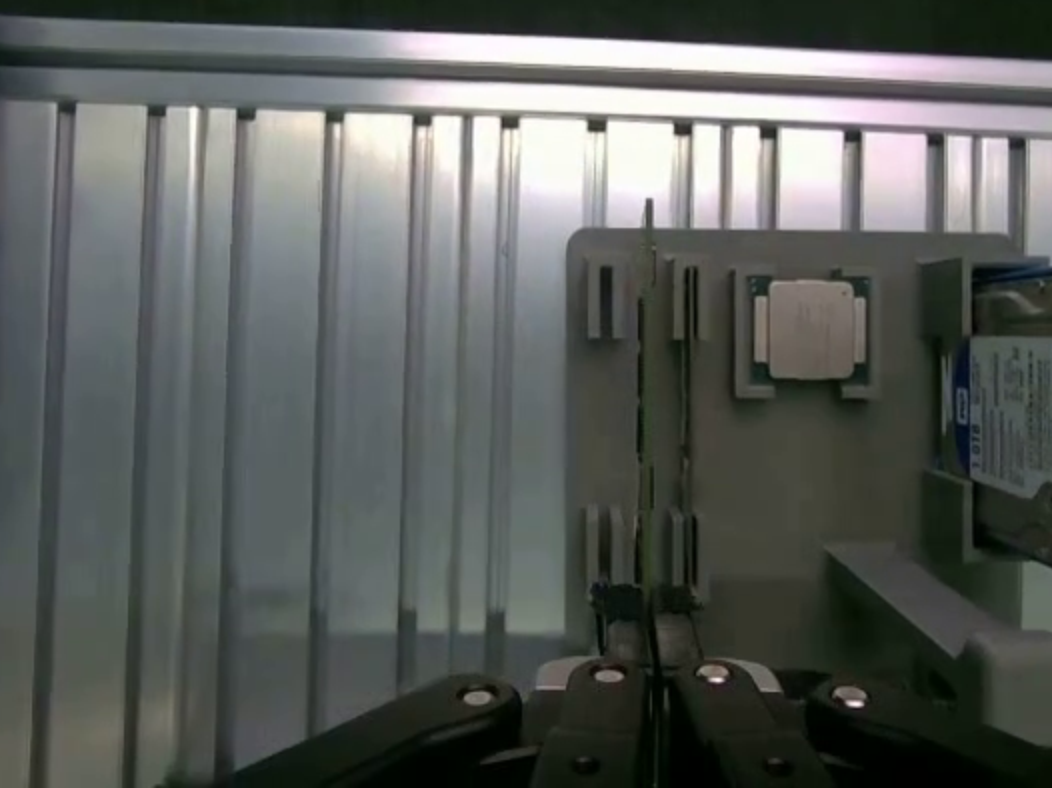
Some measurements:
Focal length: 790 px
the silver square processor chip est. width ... 42 millimetres
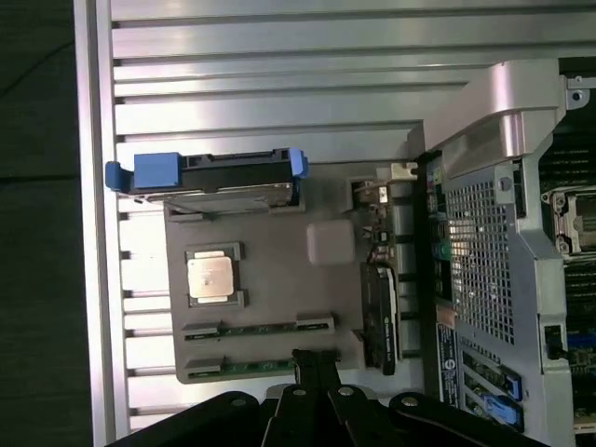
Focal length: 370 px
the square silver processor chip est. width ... 44 millimetres
